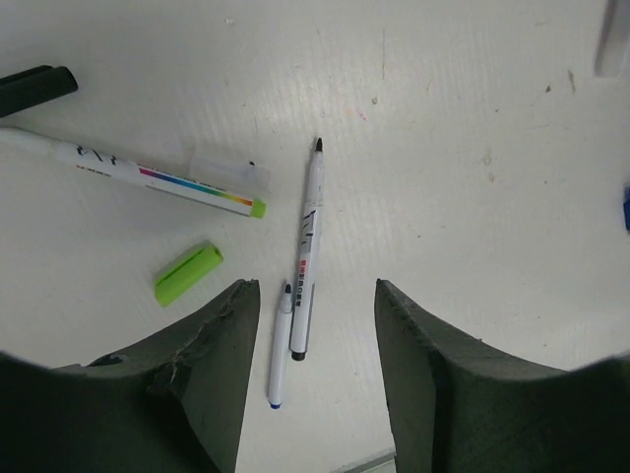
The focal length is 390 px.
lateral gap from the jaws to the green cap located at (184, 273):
71 millimeters left.
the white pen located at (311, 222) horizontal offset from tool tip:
3 millimeters left.
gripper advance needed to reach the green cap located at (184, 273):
36 millimeters.
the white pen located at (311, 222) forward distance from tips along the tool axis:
64 millimeters.
